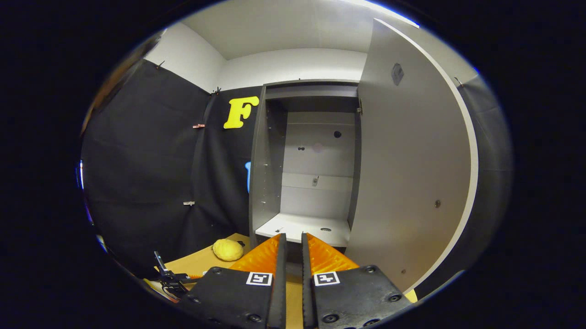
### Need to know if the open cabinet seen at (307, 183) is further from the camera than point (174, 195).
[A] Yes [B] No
[B] No

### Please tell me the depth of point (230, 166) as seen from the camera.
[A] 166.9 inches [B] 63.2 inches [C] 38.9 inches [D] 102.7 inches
[C] 38.9 inches

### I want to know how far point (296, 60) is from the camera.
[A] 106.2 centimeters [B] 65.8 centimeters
[A] 106.2 centimeters

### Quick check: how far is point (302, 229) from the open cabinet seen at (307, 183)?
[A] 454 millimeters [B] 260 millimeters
[B] 260 millimeters

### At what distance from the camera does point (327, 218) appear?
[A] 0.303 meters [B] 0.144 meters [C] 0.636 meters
[C] 0.636 meters

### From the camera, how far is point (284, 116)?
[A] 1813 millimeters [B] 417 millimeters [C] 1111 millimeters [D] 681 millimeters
[D] 681 millimeters

